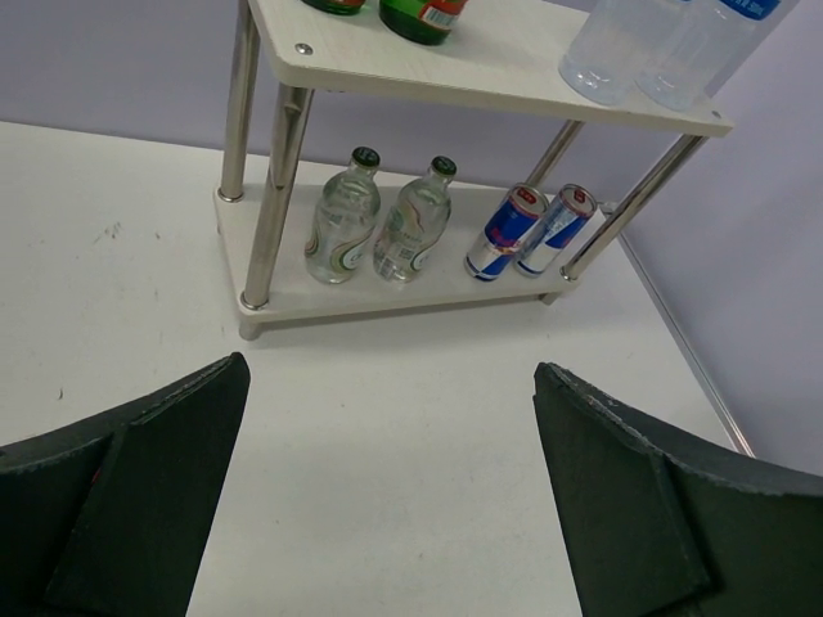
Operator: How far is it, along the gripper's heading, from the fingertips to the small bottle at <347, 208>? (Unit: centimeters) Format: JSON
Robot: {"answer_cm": 31.7}
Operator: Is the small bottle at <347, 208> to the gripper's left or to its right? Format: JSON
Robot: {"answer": "left"}
